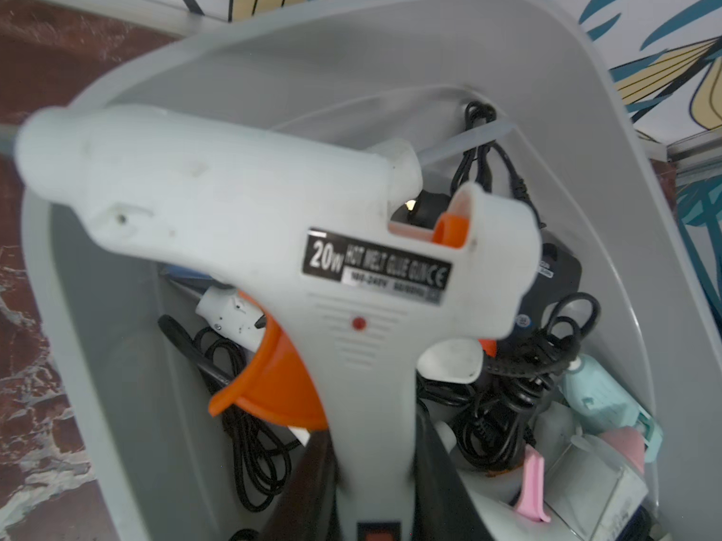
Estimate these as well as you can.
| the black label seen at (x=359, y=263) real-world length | 3 cm. |
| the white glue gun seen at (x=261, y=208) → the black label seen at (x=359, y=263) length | 2 cm. |
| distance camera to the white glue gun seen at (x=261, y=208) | 6 cm. |
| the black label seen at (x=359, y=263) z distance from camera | 6 cm. |
